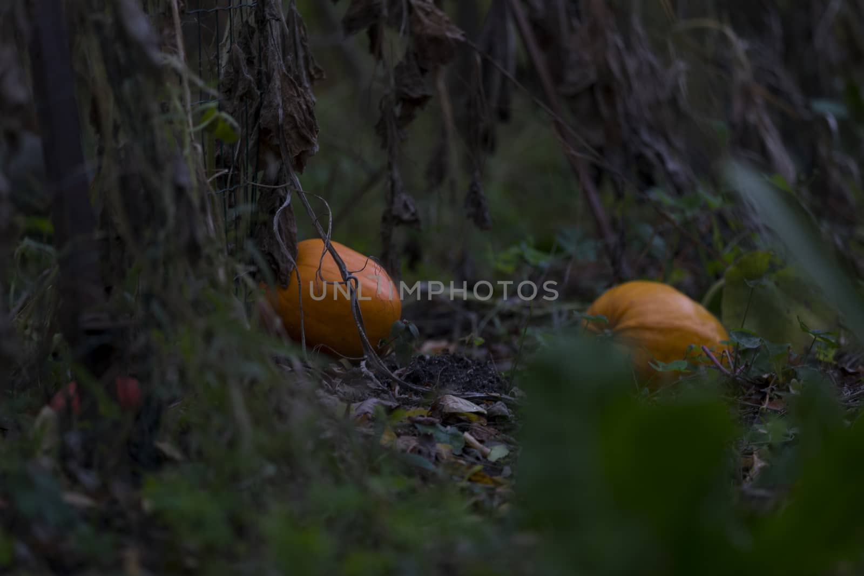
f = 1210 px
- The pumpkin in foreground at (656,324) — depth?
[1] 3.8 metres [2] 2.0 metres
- 2
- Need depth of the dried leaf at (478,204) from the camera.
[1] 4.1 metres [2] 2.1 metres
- 2
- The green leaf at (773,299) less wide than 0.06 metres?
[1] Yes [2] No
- 2
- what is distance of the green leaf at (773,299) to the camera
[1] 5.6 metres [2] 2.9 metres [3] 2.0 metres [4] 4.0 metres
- 3
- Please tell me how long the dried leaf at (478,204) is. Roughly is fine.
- 0.1 metres.
